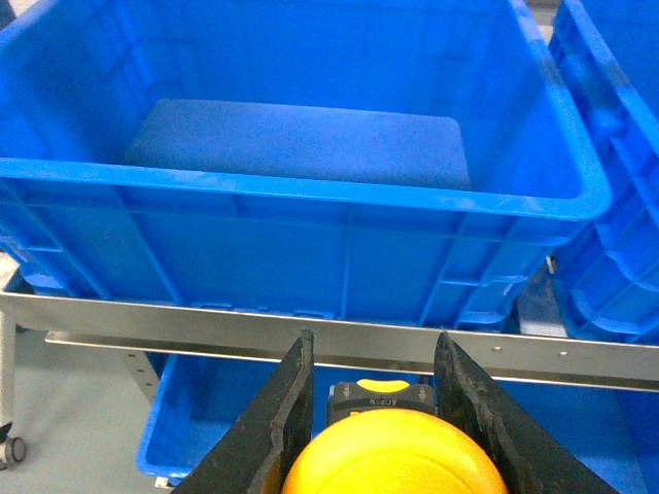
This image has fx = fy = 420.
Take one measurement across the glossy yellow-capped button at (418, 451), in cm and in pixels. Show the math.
True span ≈ 3.1 cm
Endpoints: (303, 451), (483, 451)
Span in pixels = 483 - 303 = 180 px
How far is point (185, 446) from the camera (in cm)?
75.4
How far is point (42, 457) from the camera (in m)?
0.959
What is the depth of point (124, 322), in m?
0.355
